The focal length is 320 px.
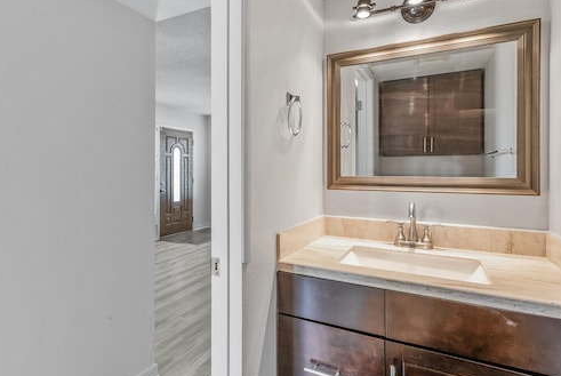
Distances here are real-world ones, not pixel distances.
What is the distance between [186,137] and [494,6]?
555cm

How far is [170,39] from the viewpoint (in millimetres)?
2631

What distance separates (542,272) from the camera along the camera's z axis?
1.27 metres

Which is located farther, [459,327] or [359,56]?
[359,56]

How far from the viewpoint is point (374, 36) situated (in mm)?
1709

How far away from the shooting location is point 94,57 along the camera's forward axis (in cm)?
161

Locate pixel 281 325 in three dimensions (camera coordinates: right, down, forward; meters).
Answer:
(0.00, 0.55, 1.33)

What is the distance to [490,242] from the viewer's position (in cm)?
155

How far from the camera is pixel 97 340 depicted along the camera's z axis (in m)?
1.71

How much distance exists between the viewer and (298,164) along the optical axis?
5.06 feet

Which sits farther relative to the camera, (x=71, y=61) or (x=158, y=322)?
(x=158, y=322)

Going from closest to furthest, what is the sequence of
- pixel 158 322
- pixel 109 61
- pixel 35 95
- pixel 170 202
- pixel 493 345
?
pixel 493 345, pixel 35 95, pixel 109 61, pixel 158 322, pixel 170 202

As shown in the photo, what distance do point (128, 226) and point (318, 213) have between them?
1.11m

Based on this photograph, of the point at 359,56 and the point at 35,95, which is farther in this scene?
the point at 359,56

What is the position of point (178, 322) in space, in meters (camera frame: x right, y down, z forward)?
(-0.85, 1.11, 2.68)

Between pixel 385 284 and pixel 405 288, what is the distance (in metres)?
0.06

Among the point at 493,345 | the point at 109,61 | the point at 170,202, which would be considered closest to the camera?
the point at 493,345

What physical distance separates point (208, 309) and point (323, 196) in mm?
1733

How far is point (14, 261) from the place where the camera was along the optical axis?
134cm

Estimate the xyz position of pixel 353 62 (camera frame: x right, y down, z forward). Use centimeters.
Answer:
(40, -69, 176)

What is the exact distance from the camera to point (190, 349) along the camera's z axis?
2.33 m

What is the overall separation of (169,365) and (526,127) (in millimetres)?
2411

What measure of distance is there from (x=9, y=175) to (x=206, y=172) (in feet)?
19.0
